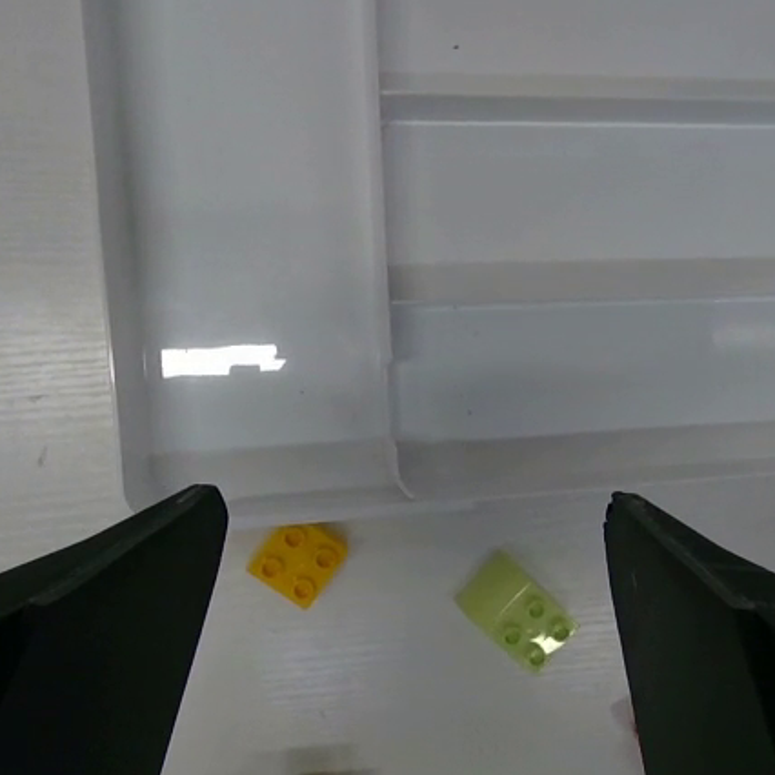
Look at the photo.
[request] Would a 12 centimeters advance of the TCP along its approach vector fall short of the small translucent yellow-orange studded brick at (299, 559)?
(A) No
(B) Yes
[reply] A
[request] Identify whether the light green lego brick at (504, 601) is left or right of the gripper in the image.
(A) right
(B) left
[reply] A
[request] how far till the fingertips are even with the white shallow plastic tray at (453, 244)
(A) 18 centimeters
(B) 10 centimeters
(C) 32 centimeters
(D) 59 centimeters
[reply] A
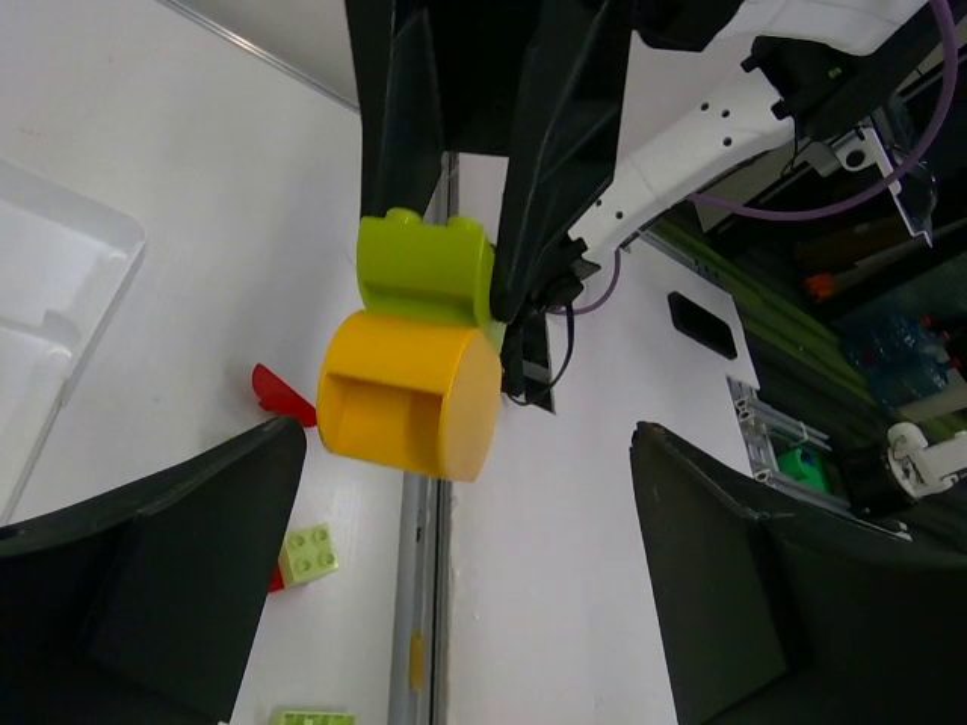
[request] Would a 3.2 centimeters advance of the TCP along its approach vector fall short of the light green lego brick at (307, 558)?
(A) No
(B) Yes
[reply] B
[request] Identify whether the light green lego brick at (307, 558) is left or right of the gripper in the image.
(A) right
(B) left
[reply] B
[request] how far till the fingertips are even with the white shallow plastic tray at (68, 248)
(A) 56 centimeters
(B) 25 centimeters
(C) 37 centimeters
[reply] B
